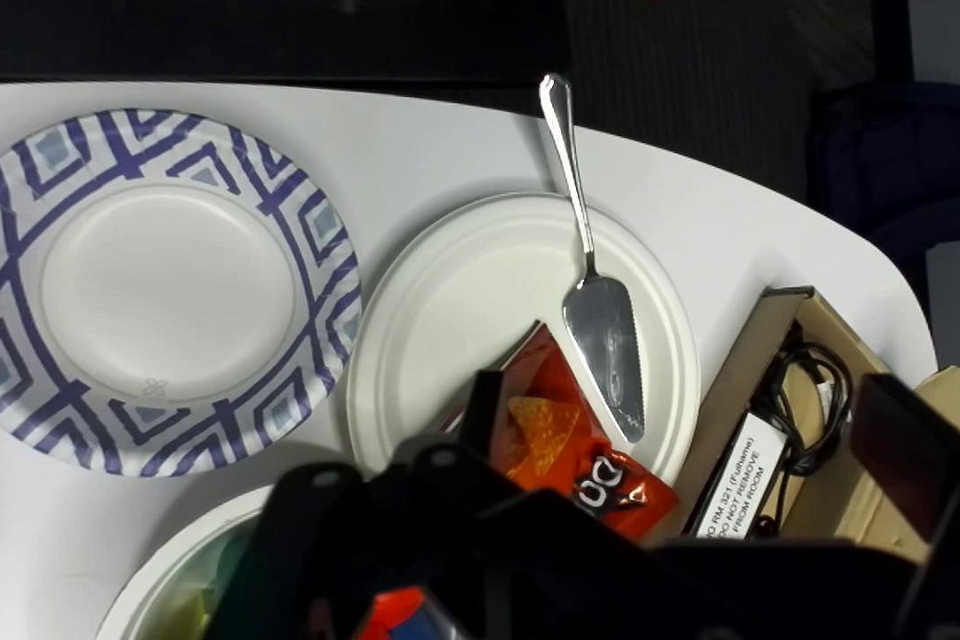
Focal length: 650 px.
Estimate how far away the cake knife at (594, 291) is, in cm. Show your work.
Real size ~ 20.5 cm
Opposite edges: (560, 76), (616, 425)
Size in pixels = sqrt((616 - 560)**2 + (425 - 76)**2) = 353 px
Distance = focal length * real size / size in pixels = 650 * 20.5 / 353 = 37.7 cm
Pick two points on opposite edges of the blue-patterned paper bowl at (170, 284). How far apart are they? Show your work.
Real size ~ 14.6 cm
Opposite edges: (171, 111), (171, 475)
Size in pixels = 475 - 111 = 364 px
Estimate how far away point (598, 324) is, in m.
0.39
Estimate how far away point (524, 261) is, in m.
0.37
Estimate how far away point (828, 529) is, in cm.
44.5
